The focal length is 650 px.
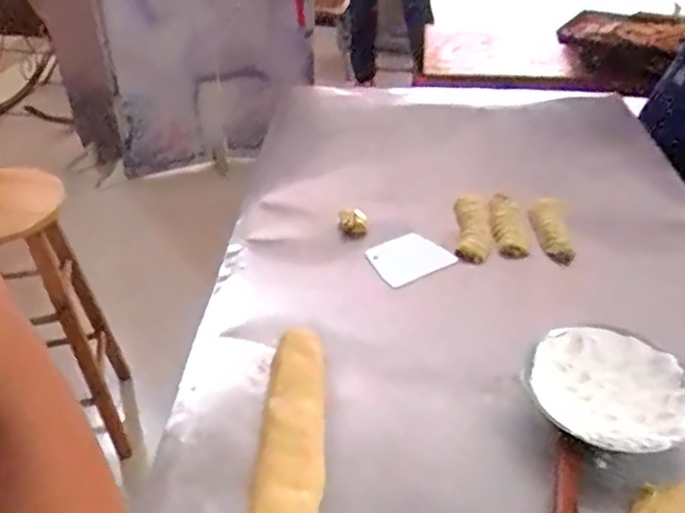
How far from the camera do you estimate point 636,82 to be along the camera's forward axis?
2623mm

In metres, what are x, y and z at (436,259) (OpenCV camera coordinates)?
(0.152, 0.004, 1.050)

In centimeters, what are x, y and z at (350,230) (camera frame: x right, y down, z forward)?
(1.3, -4.3, 109.2)

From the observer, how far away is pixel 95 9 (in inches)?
90.71

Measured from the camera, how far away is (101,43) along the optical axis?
239.8cm

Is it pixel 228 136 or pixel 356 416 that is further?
pixel 228 136

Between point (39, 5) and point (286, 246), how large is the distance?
2001mm

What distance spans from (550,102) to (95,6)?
165.4 cm

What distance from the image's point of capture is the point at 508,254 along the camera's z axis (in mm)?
1080

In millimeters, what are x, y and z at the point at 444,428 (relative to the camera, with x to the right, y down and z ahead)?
(121, 204, 770)

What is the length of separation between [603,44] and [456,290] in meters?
1.657

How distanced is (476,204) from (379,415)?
0.531 m

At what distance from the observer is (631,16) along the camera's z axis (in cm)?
258.4

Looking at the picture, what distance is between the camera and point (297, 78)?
243.5 cm

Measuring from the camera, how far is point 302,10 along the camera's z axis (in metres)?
2.351

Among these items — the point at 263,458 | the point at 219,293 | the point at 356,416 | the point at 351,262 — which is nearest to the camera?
the point at 263,458

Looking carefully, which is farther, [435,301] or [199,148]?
[199,148]

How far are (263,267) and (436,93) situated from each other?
0.990 meters

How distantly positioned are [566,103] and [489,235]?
0.562 metres

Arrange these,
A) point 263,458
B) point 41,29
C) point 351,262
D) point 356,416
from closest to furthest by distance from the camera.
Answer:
point 263,458
point 356,416
point 351,262
point 41,29

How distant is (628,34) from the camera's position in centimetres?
255.8

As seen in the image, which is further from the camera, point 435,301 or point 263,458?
point 435,301

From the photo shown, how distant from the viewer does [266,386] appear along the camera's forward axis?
0.798 metres
